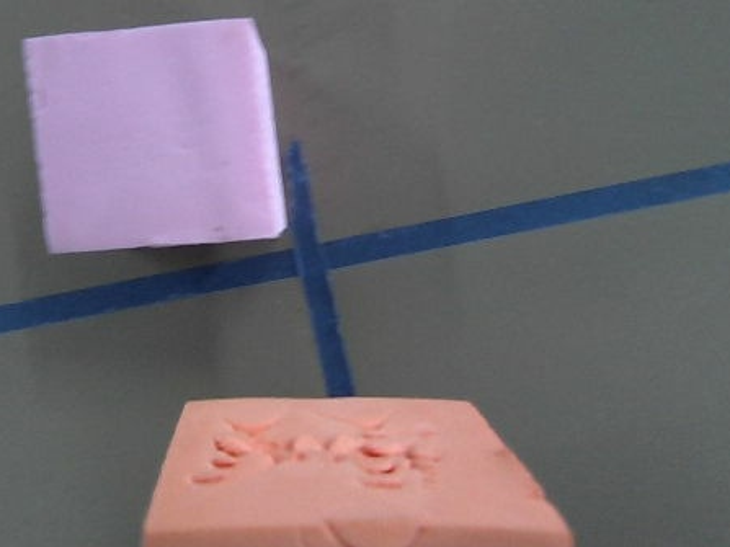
Is the pink block seen at (x=155, y=134) small enough across to fit a 10 centimetres opening? Reply YES or NO.
YES

Estimate depth: the pink block seen at (x=155, y=134). Give it in cm. Reply in plain English.
It's 20.4 centimetres away.

